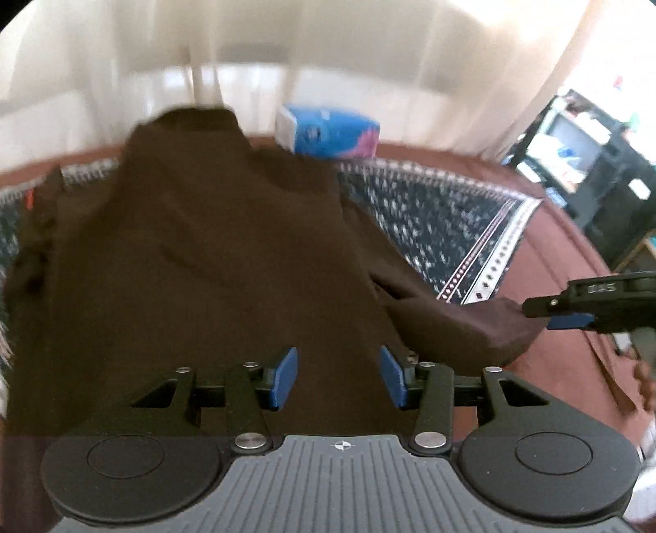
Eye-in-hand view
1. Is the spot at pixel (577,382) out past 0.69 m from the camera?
no
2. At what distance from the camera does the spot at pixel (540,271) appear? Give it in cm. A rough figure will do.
about 39 cm
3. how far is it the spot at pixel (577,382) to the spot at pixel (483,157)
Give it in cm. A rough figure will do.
about 55 cm
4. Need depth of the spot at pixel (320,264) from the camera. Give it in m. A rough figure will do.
about 0.29 m
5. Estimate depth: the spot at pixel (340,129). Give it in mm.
about 406 mm
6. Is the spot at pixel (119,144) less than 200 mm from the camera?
no
